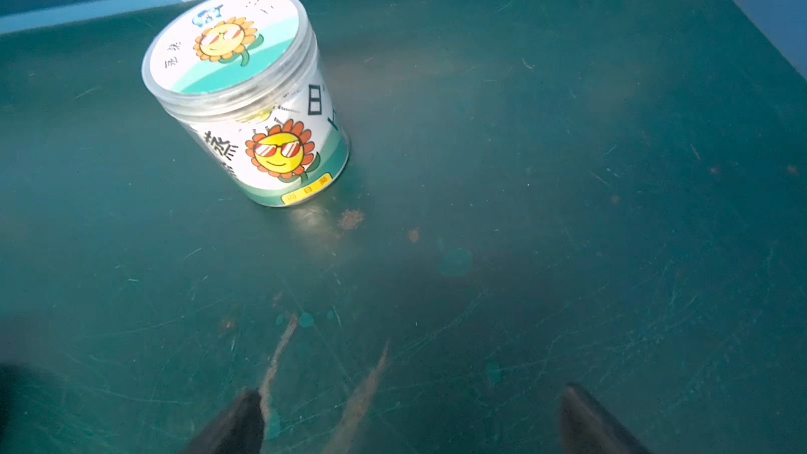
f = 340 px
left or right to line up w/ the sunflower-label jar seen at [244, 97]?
left
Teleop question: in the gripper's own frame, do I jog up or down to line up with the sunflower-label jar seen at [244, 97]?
up
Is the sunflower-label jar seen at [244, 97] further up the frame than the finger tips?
yes
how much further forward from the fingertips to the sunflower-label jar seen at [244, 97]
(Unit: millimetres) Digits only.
98
